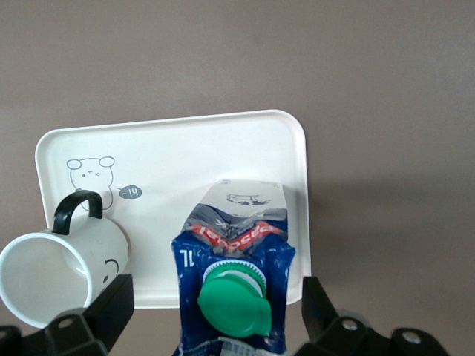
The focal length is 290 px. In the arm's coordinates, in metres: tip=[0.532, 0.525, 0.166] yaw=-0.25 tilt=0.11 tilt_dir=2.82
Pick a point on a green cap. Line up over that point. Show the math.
Green cap: at (229, 301)
Spot straight below the gripper: (220, 283)
Gap right in the picture ≈ 0.010 m
Gap up in the picture ≈ 0.009 m (measured in the arm's xy plane; from this camera angle, the point appears below the landing spot)
Picture right, in the arm's axes = (cos(yaw), sin(yaw)) = (cos(-0.25), sin(-0.25)) = (0.969, -0.247)
Picture up, in the arm's axes = (-sin(yaw), cos(yaw)) = (0.247, 0.969)
Move = gap right × picture right + gap up × picture up = 0.010 × (0.969, -0.247) + 0.009 × (0.247, 0.969) = (0.012, 0.006) m
New position = tip + move = (0.532, 0.525) + (0.012, 0.006) = (0.544, 0.531) m
Length of the move = √(0.012² + 0.006²) = 0.013 m
Lined up before moving (within 0.02 m)? 0.013 < 0.02, so yes
